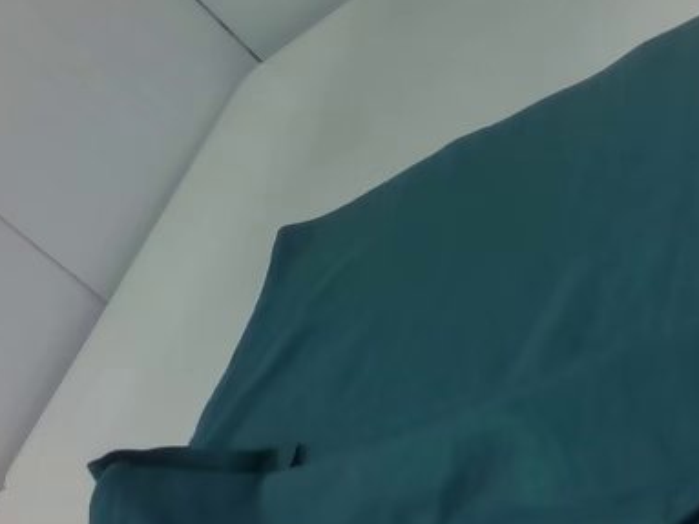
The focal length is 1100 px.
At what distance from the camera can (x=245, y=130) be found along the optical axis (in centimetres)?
118.9

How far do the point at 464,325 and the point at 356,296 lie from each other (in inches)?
5.18

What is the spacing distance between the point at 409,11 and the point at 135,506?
627mm

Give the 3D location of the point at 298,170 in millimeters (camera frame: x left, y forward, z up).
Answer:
(44, 956, 79)

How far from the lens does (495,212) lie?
632 mm

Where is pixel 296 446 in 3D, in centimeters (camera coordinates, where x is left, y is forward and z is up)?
(2.9, 60.8, -10.1)

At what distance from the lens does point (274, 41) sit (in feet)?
4.390

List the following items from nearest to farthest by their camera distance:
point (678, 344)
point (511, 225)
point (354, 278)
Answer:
point (678, 344) < point (511, 225) < point (354, 278)

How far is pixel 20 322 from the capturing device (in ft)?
3.495

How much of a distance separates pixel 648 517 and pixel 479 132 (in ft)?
1.232

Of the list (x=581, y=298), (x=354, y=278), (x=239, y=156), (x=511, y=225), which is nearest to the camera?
(x=581, y=298)

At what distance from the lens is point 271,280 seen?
82.0cm

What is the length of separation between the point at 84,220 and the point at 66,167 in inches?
2.37

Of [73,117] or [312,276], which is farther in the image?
[73,117]

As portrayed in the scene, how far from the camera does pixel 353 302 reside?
690mm

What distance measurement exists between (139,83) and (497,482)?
89.1 cm

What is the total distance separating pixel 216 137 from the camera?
1.272 meters

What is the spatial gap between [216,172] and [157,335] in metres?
0.278

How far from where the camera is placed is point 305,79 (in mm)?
1143

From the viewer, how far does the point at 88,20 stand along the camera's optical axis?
4.035 feet

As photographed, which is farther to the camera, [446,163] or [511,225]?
[446,163]

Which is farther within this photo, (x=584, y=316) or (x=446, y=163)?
(x=446, y=163)

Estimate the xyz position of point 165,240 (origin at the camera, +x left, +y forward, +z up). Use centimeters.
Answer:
(18.9, 112.6, 2.2)
